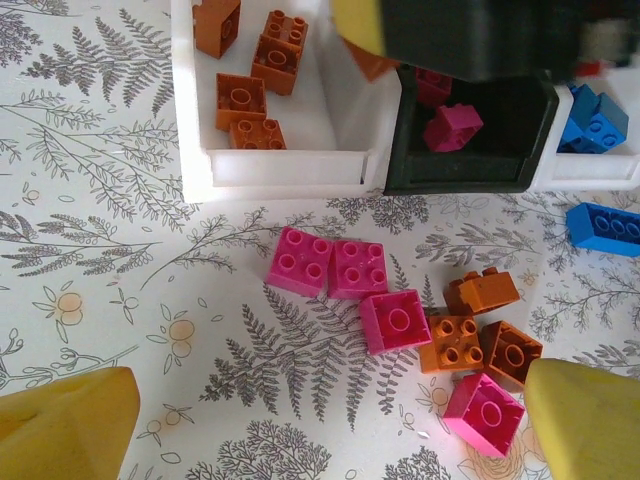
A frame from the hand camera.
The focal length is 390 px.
Operator: Tell me the distance between the point at column 618, row 202 and the black tray seen at column 460, row 173.
Robot: 20.4 cm
Operator: Let me know the depth of the black tray seen at column 460, row 173.
Robot: 26.4 cm
Operator: Which is closest to the camera between the point at column 618, row 202 and the point at column 348, row 235?
Robot: The point at column 348, row 235
Operator: At what distance from the camera does the point at column 173, row 307 appear?
Robot: 21.3 cm
Operator: is the camera less than 24 cm away from the point at column 451, row 36
True or false?
Robot: True
